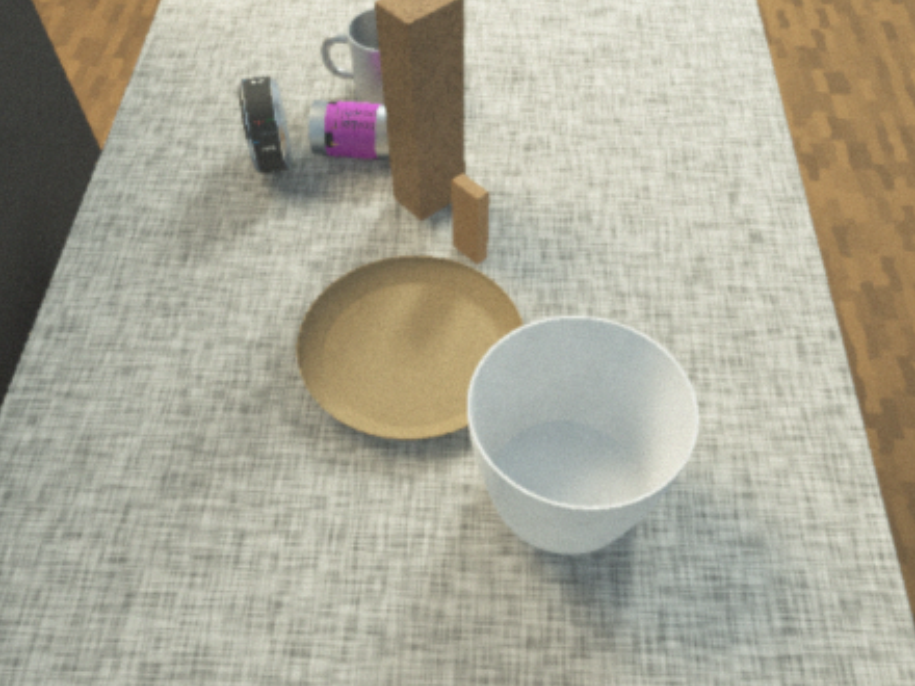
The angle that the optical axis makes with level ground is 53°.
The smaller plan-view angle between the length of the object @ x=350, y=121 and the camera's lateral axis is 7°.
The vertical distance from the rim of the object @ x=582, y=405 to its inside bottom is 0.107 m.
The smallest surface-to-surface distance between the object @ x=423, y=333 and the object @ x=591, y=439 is 0.019 m.
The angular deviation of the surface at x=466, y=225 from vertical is 0°.
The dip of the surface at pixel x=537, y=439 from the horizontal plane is 0°.
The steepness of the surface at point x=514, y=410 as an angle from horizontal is 78°.
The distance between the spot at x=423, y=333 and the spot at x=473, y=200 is 0.118 m.
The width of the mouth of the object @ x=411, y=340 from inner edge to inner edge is 0.186 m.
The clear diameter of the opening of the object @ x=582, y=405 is 0.145 m.
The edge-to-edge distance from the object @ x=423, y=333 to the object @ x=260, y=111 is 0.140 m.
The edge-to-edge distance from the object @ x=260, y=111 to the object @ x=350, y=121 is 0.020 m.
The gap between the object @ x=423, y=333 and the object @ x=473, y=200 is 0.018 m.
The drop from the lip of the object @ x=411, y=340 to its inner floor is 0.015 m.
